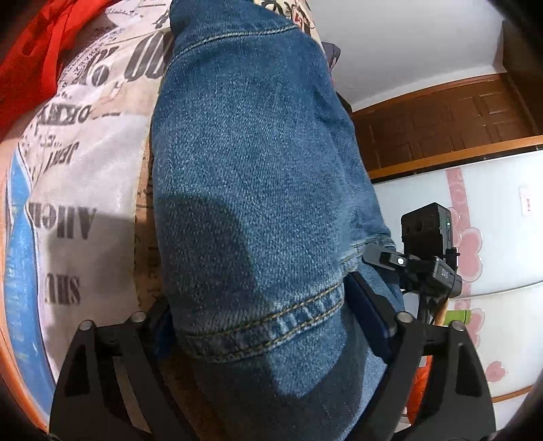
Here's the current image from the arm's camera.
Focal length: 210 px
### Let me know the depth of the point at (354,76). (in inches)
55.0 in

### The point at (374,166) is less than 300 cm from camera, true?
yes

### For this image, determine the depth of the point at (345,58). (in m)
1.204 m

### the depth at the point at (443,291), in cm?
13.7 cm

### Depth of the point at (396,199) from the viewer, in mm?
1019 mm

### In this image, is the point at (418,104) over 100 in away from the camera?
no

